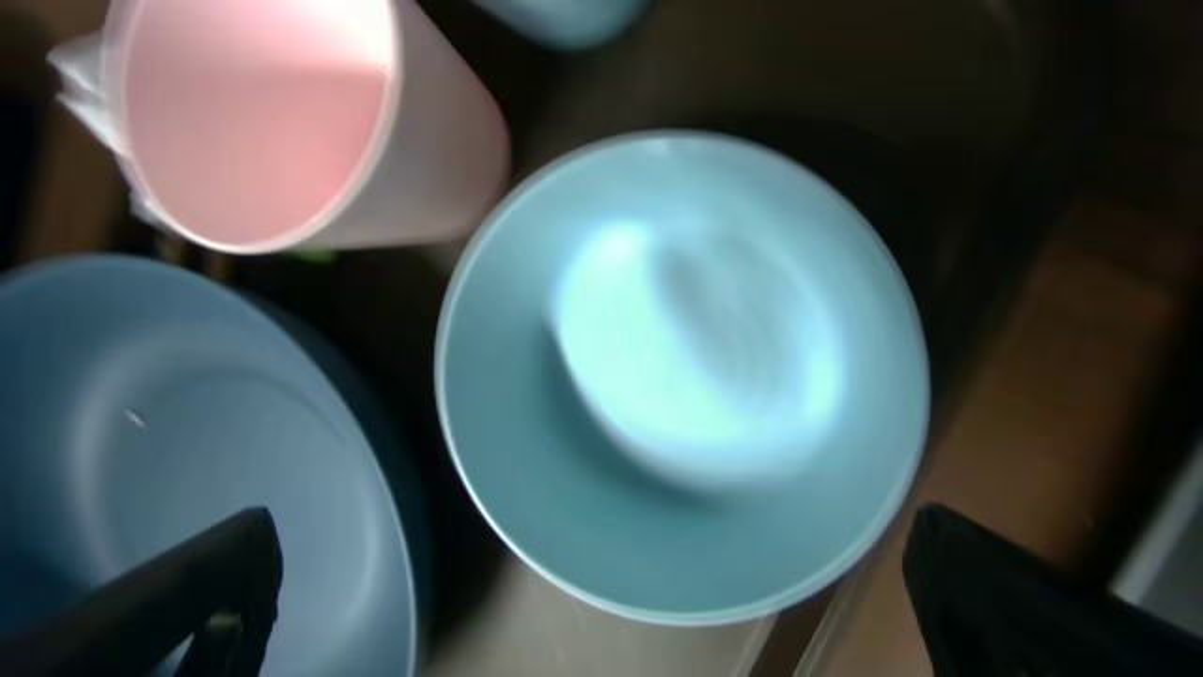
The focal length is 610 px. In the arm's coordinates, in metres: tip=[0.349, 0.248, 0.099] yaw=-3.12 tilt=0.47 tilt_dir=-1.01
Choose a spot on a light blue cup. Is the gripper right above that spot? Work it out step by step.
Light blue cup: at (679, 553)
Spot straight below the gripper: (678, 437)
Gap right in the picture ≈ 0.004 m
Gap up in the picture ≈ -0.028 m
Picture right, in the arm's axes = (cos(yaw), sin(yaw)) = (cos(-3.12), sin(-3.12)) = (-1.000, -0.022)
Picture up, in the arm's axes = (-sin(yaw), cos(yaw)) = (0.022, -1.000)
Move = gap right × picture right + gap up × picture up = 0.004 × (-1.000, -0.022) + (-0.028) × (0.022, -1.000) = (-0.005, 0.028) m
Target = tip + move = (0.349, 0.248) + (-0.005, 0.028) = (0.344, 0.276) m
Distance to move = √((-0.005)² + 0.028²) = 0.028 m
Lined up (within 0.02 m)? 0.028 ≥ 0.02, so no
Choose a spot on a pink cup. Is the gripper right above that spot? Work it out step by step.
Pink cup: at (252, 123)
Spot straight below the gripper: (678, 437)
Gap right in the picture ≈ -0.096 m
Gap up in the picture ≈ 0.085 m
Picture right, in the arm's axes = (cos(yaw), sin(yaw)) = (cos(-3.12), sin(-3.12)) = (-1.000, -0.022)
Picture up, in the arm's axes = (-sin(yaw), cos(yaw)) = (0.022, -1.000)
Move = gap right × picture right + gap up × picture up = -0.096 × (-1.000, -0.022) + 0.085 × (0.022, -1.000) = (0.098, -0.083) m
Target = tip + move = (0.349, 0.248) + (0.098, -0.083) = (0.447, 0.165) m
Distance to move = √(0.098² + (-0.083)²) = 0.128 m
Lined up (within 0.02 m)? 0.128 ≥ 0.02, so no
